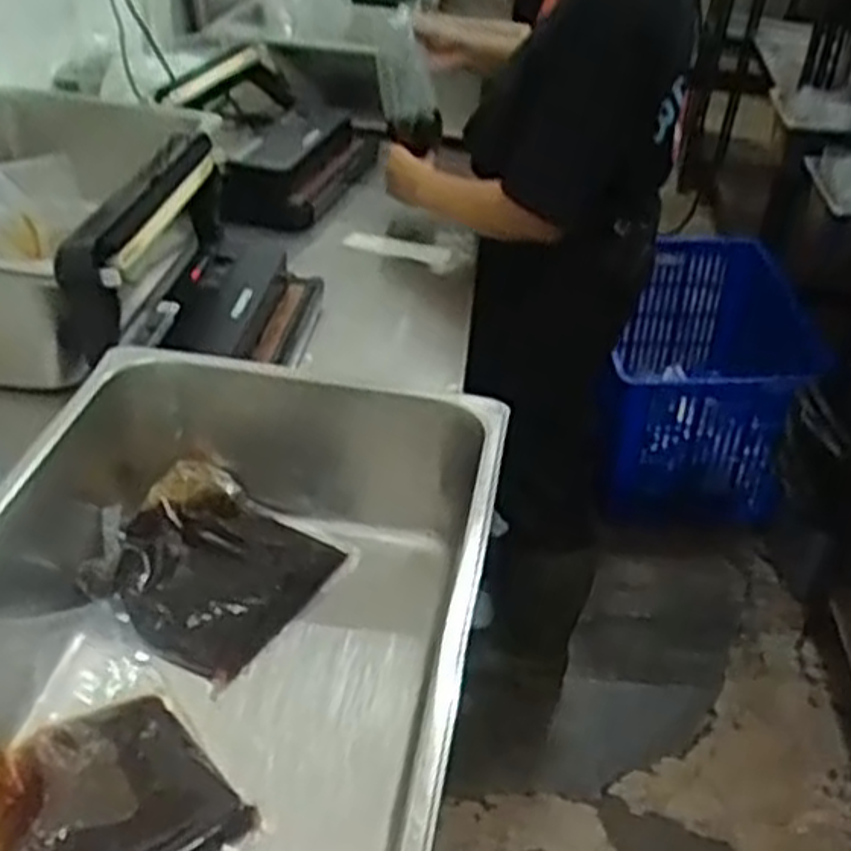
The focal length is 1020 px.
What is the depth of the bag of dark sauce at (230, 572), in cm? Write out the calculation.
Edges: (103, 510), (264, 649)
True size ≈ 17.1 cm
Size in pixels = √((264 - 103)² + (649 - 510)²) = 213 px
Distance = focal length × true size / size in pixels = 1020 × 17.1 / 213 = 81.9 cm
